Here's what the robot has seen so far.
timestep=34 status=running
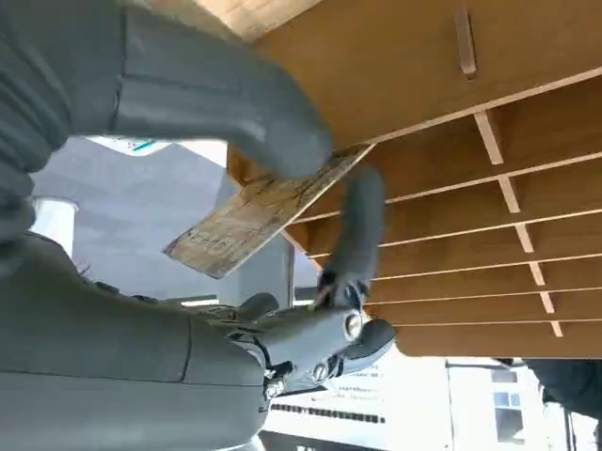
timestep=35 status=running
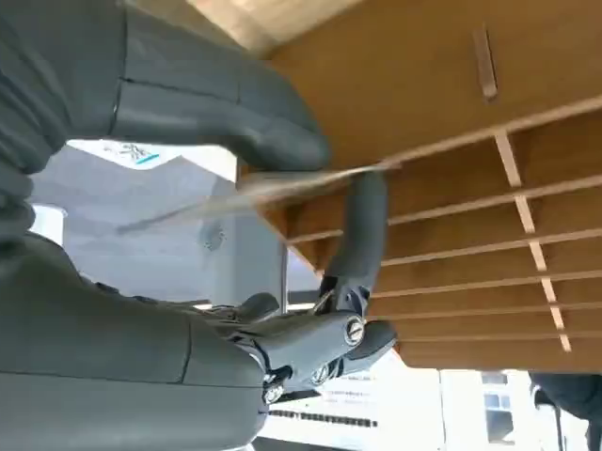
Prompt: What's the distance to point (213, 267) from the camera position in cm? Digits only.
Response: 139.3

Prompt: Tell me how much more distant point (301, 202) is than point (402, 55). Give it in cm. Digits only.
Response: 4.4

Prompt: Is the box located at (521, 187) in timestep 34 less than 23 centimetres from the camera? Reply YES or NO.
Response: YES

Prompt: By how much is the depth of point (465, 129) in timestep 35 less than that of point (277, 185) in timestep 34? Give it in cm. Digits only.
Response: 3.1

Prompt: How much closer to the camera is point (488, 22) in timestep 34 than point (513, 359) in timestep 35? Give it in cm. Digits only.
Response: 9.7

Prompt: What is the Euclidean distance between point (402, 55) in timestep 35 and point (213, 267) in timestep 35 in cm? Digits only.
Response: 131.0

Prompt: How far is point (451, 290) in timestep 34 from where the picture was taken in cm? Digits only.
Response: 19.9

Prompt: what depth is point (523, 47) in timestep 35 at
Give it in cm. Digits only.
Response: 11.7

